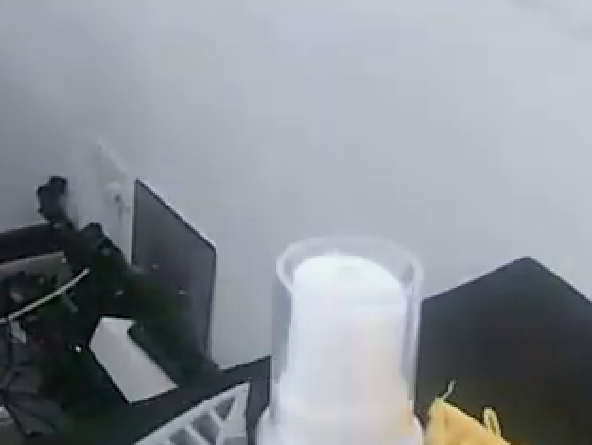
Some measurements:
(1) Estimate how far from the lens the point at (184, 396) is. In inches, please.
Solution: Approx. 26.3 in.
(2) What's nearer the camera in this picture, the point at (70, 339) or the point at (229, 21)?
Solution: The point at (229, 21).
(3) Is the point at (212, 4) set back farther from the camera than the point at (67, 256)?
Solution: No.
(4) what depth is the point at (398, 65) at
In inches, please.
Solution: Approx. 37.1 in.
